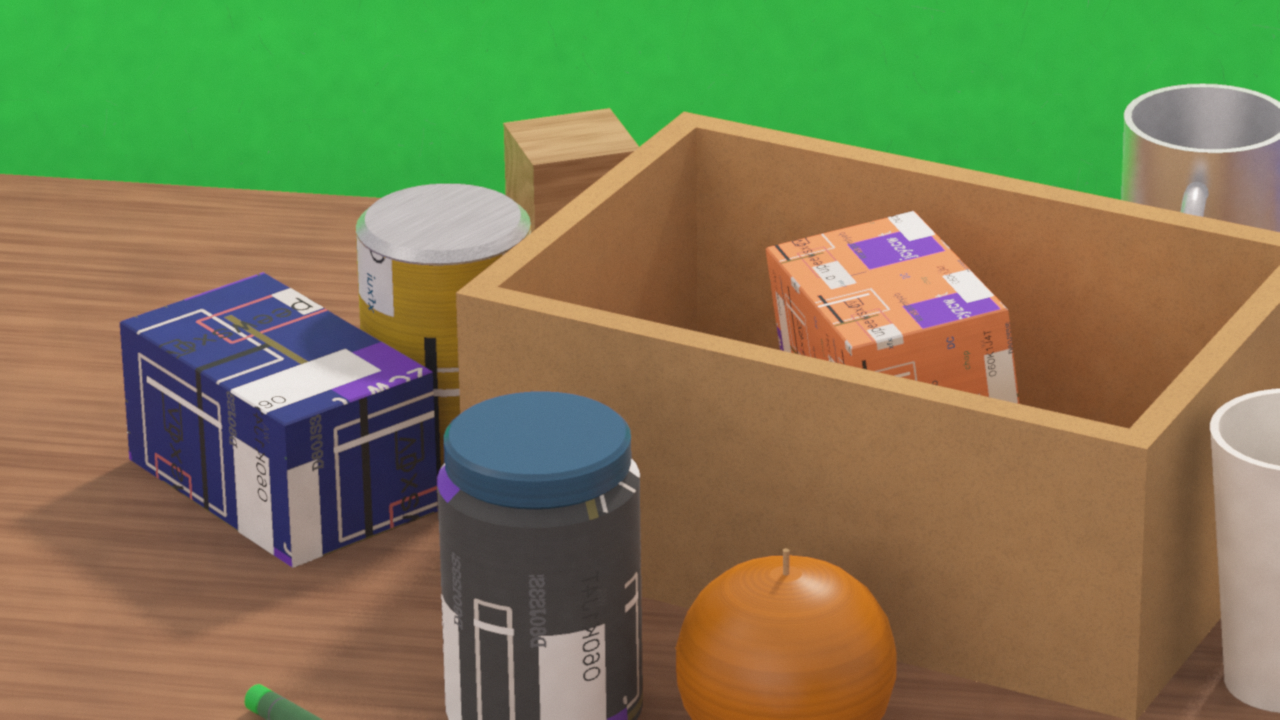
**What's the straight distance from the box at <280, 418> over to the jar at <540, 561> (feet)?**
0.6 feet or so.

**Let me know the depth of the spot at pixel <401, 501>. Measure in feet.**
Around 6.4 feet.

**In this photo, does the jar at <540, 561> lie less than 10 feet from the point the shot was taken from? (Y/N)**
Y

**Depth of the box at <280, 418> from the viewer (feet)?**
I'd say 6.2 feet.

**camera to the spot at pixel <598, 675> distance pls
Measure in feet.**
Maybe 5.8 feet.

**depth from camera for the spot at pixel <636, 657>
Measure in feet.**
I'd say 5.9 feet.

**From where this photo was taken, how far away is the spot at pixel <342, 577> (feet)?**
Around 6.3 feet.

